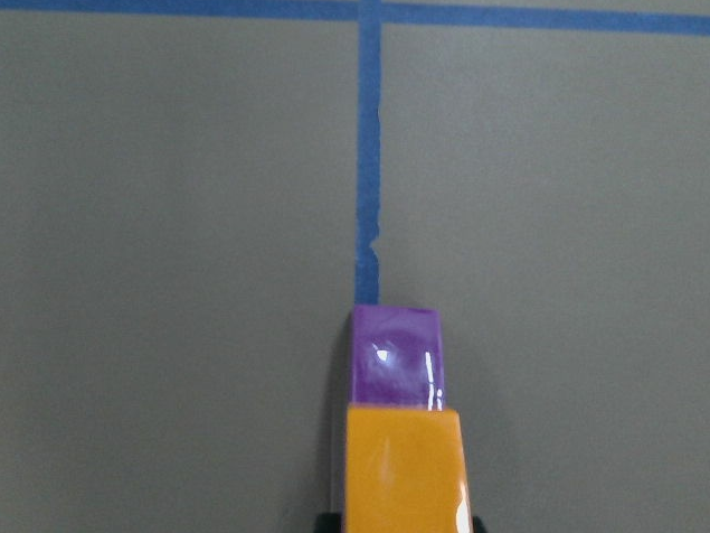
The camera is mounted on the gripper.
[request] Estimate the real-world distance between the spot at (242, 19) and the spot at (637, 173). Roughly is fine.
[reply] 0.18m.
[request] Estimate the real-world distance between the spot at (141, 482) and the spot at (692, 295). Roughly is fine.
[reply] 0.23m.
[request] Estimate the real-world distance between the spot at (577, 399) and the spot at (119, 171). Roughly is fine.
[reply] 0.20m.
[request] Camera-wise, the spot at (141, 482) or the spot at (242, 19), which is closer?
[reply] The spot at (141, 482).
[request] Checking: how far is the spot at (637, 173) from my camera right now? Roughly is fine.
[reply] 0.22m.
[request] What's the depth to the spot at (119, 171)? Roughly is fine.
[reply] 0.21m.
